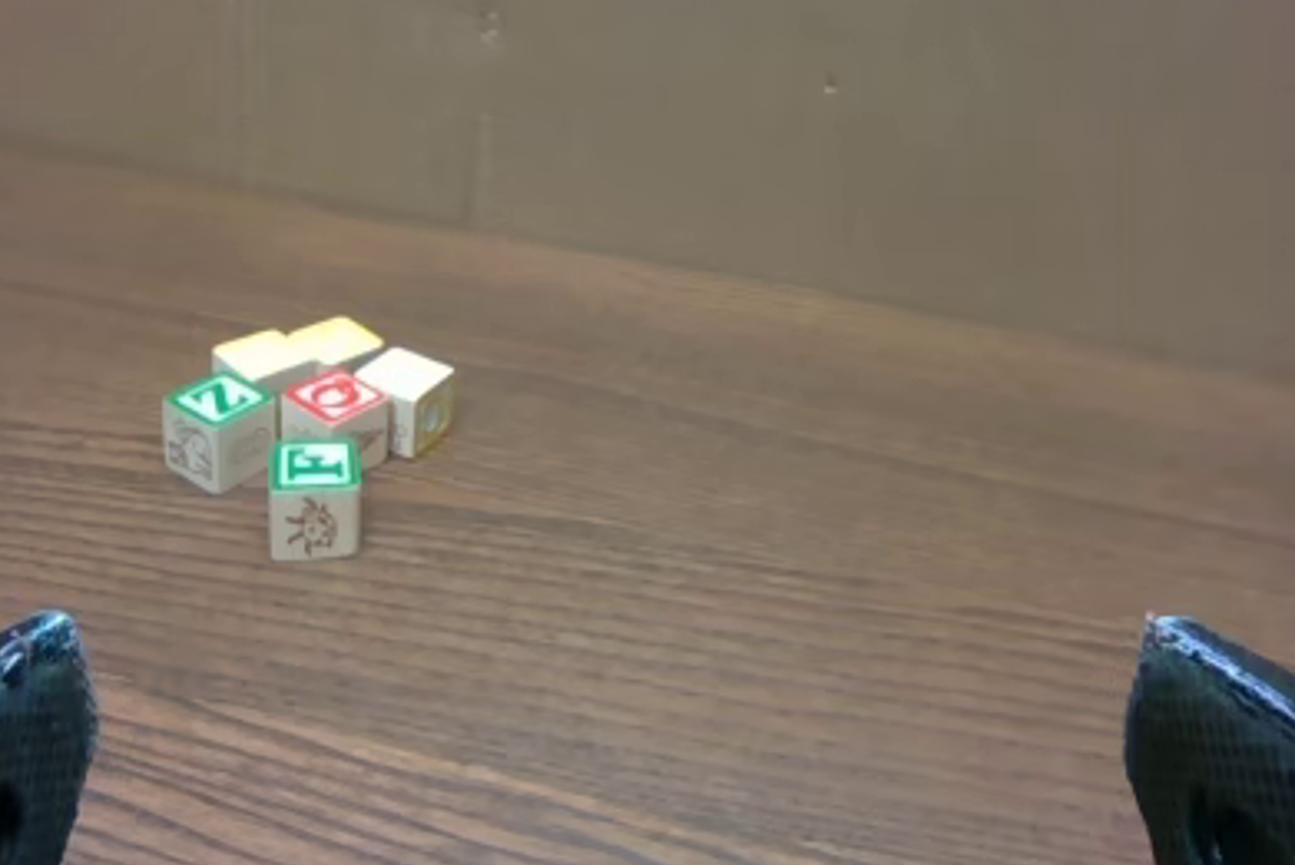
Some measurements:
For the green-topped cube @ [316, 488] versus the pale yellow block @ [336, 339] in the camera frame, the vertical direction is down.
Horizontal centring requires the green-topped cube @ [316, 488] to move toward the right.
